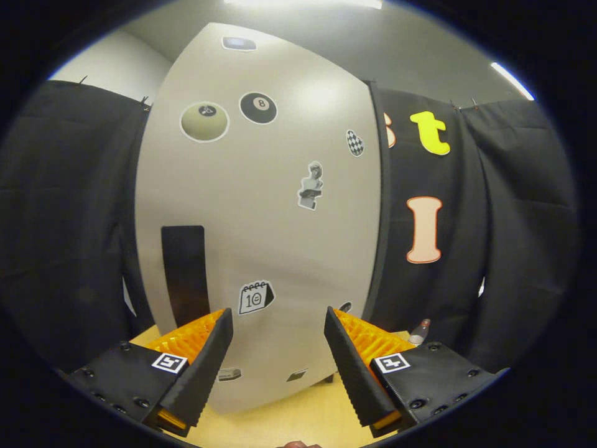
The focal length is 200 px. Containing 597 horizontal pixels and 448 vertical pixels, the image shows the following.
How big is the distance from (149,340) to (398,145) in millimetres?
1371

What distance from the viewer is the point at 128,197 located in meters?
0.718

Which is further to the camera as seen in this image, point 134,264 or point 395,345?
point 134,264

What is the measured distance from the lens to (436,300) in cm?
72.1

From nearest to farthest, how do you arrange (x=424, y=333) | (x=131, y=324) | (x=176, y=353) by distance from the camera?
1. (x=176, y=353)
2. (x=424, y=333)
3. (x=131, y=324)

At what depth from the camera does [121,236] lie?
70.3cm

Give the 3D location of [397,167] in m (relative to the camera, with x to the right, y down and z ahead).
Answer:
(0.419, -0.273, 0.757)

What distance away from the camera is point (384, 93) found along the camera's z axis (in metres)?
0.740

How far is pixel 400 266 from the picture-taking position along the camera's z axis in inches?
29.98

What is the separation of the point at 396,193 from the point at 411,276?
1.332 ft

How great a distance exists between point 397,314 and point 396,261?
295 millimetres

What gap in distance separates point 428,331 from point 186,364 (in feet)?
3.610

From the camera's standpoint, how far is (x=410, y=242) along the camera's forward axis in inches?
29.70

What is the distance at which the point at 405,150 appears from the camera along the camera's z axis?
74.8cm

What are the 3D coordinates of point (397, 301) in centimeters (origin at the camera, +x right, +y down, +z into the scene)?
(44.1, 38.1, 76.2)

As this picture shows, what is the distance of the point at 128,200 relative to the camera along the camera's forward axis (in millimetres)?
717

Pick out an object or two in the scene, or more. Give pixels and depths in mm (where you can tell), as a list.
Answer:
- dark vertical handle [184, 274]
- bottle [418, 331]: 519 mm

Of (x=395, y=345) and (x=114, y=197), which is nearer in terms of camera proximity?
(x=395, y=345)
